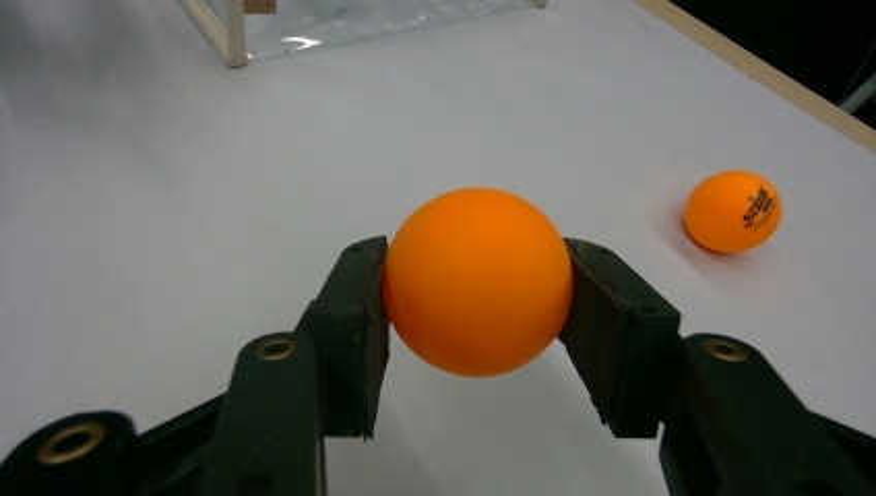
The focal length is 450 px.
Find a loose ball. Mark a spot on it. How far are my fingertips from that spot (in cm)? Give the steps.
Where the fingertips would meet: pixel (472, 273), depth ~ 11.2 cm
Loose ball: pixel (734, 211), depth ~ 20.3 cm
Ahead = object depth - fingertip depth = 20.3 - 11.2 = 9.1 cm
Right of the fingertips ~ 12.6 cm
Down from the fingertips ~ -2.2 cm
Straight-line distance = sqrt(ahead**2 + right**2 + down**2) = sqrt(9.1**2 + 12.6**2 + (-2.2)**2) = 15.7 cm
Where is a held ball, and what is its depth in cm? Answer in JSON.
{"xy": [476, 282], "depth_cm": 7.9}
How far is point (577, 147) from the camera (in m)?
0.26
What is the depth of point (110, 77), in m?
0.23
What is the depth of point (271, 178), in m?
0.21
